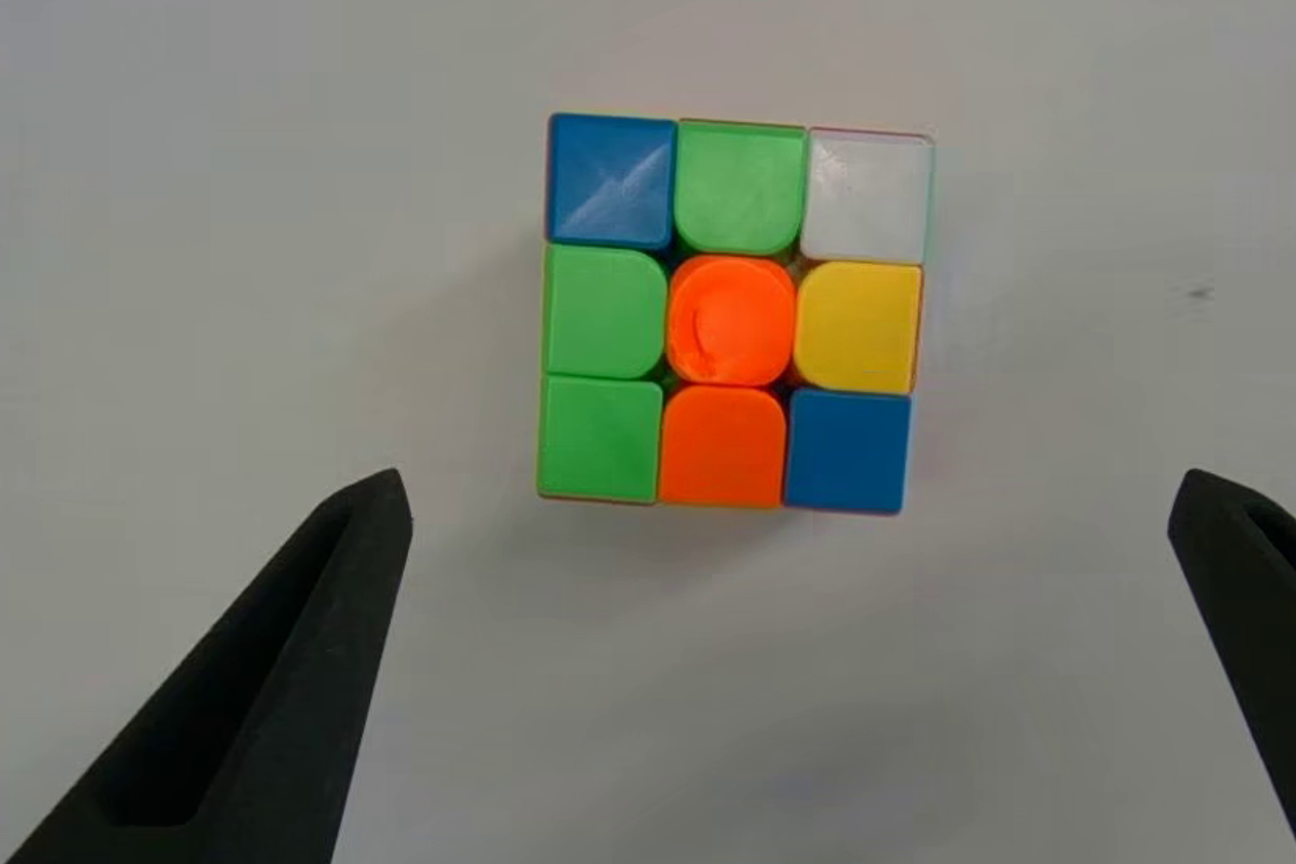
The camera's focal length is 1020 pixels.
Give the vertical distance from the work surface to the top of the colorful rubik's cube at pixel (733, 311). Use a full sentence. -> Measured up from the work surface, the highest point of the colorful rubik's cube at pixel (733, 311) is at 0.058 metres.
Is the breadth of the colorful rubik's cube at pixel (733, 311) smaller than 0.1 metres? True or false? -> true
